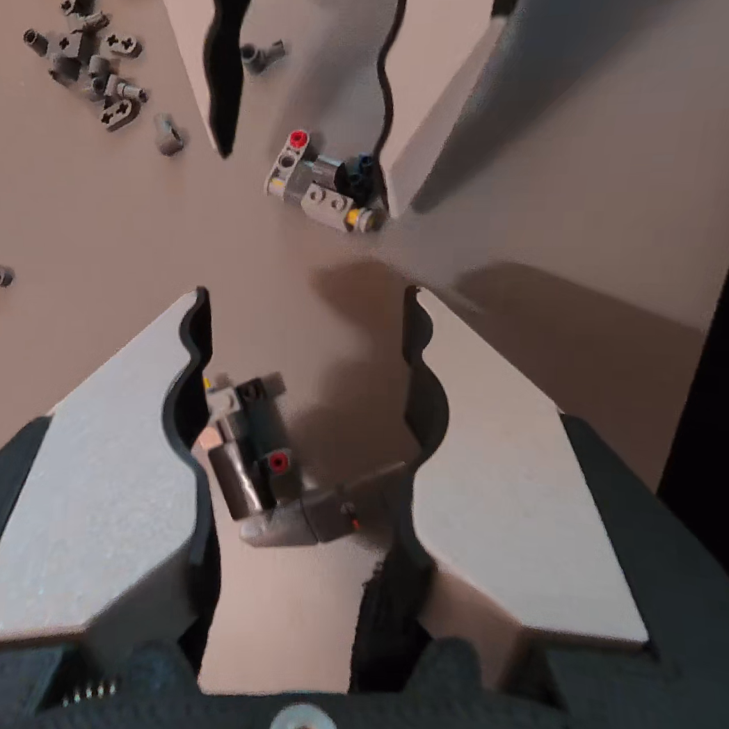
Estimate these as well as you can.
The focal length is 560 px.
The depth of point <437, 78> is 0.13 m.
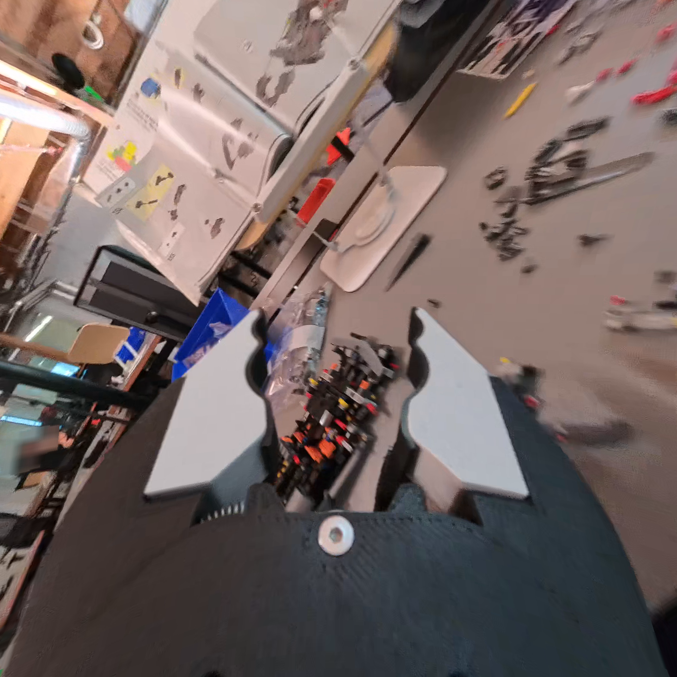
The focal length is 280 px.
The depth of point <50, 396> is 3.55 m.
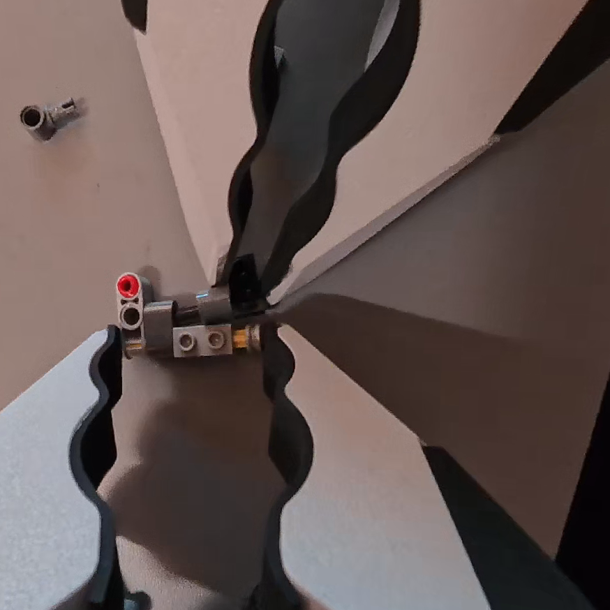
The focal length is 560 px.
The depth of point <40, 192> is 0.16 m.
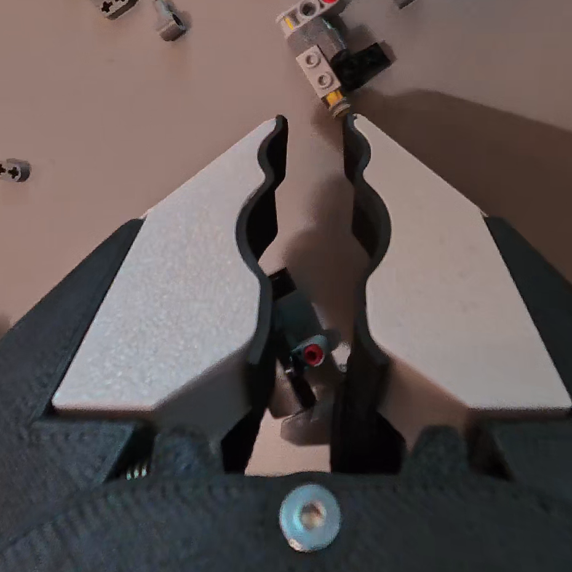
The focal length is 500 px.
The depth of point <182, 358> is 0.07 m.
